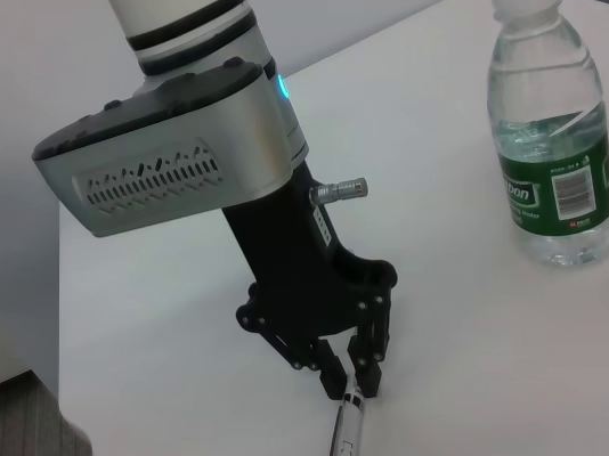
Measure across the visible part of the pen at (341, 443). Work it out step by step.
Actual size ≈ 1.6 cm
Edge pixels: (330, 442), (360, 446)
Size in the image = √((360 - 330)² + (446 - 442)²) = 30 px
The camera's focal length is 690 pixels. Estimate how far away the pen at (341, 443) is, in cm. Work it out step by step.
Distance = focal length × actual size / size in the image = 690 × 1.6 / 30 = 36.8 cm
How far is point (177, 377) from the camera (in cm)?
47.6
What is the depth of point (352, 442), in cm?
36.8
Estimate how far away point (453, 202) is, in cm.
51.6
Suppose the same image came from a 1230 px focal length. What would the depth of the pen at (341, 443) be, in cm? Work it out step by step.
Distance = focal length × actual size / size in the image = 1230 × 1.6 / 30 = 65.6 cm
